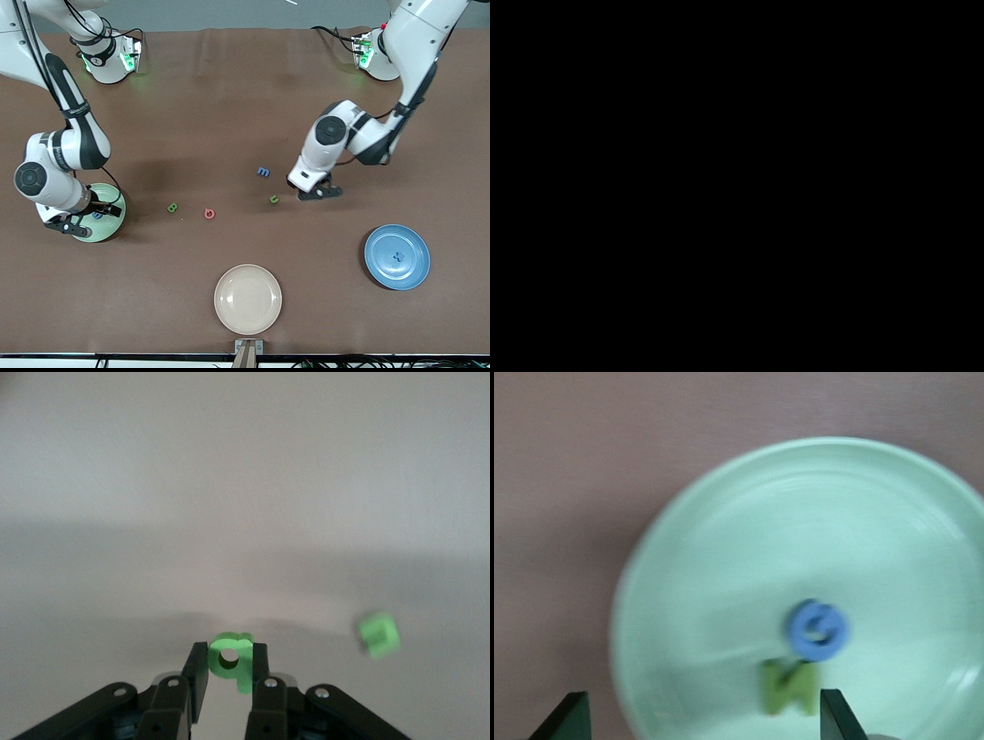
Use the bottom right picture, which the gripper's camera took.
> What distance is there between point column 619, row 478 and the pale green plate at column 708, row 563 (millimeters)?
62 mm
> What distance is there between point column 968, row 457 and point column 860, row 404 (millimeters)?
62 mm
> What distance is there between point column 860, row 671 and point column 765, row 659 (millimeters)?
53 mm
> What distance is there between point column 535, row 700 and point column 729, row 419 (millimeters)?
185 mm
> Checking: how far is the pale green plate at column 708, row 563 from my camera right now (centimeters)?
19.9 cm
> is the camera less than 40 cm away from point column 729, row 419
yep
